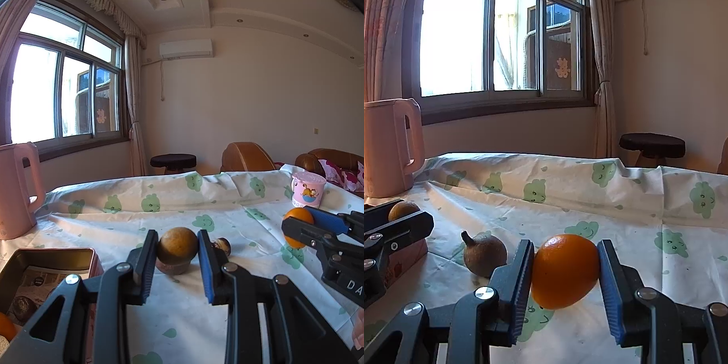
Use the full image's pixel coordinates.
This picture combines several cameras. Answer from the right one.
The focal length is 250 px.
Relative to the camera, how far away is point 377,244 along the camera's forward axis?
108mm

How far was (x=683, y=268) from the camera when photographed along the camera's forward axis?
233 mm

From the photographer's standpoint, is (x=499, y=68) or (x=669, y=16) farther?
(x=669, y=16)

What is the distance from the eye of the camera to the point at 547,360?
0.151 metres

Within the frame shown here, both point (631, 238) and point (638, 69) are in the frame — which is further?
point (638, 69)

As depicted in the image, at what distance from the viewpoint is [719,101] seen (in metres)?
1.774

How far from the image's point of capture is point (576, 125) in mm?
2191

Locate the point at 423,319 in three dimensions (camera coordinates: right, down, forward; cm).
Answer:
(-4.1, 4.5, 6.4)

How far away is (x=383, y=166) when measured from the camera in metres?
0.459

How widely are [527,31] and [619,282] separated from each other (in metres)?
2.069

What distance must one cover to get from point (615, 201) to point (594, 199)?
0.107 feet

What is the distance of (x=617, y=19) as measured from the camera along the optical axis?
2.181 m

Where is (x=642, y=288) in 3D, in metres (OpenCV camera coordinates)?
(0.033, 0.038, 0.076)

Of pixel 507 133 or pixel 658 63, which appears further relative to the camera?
pixel 658 63

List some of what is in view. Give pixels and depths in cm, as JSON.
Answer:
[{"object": "table", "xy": [706, 277], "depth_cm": 21.2}]

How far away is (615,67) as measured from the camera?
2296mm

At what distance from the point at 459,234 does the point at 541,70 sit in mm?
1794

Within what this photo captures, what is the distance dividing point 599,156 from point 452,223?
85.91 inches
